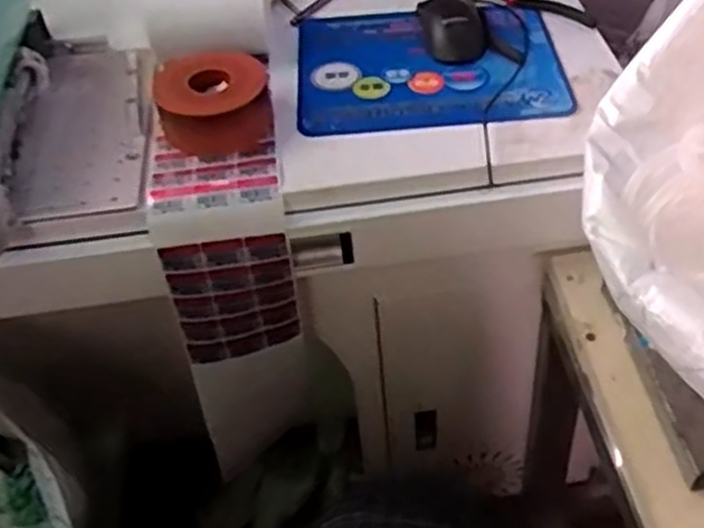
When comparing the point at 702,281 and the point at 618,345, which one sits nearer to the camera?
the point at 702,281

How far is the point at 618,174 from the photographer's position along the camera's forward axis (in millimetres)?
534

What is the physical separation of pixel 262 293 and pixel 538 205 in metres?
0.26

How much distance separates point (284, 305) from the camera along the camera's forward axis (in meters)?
0.75

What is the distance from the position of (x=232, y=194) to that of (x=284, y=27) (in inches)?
9.80

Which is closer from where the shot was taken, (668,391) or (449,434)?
(668,391)

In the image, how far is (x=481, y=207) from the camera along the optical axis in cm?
70.6

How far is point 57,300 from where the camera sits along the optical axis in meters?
0.73

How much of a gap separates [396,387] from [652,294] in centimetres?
44.7

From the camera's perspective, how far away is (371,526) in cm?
53.3

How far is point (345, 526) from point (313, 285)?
0.844ft

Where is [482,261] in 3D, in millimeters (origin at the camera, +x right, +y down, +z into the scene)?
(122, -2, 752)

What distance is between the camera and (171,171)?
72.0cm

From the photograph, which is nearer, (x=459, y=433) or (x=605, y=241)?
(x=605, y=241)

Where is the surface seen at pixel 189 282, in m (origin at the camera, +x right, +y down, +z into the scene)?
(-0.141, 0.016, 0.718)

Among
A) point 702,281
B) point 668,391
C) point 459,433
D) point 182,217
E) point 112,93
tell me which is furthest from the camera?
point 459,433

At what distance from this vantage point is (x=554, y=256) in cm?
76.2

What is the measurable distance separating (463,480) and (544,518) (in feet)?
0.38

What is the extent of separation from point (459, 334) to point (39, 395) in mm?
548

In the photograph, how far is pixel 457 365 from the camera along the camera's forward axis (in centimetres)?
87.9

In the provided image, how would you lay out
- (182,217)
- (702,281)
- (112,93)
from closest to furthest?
(702,281) < (182,217) < (112,93)

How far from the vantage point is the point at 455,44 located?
0.79 m

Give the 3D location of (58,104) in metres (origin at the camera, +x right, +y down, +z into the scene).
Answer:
(-0.282, -0.155, 0.799)
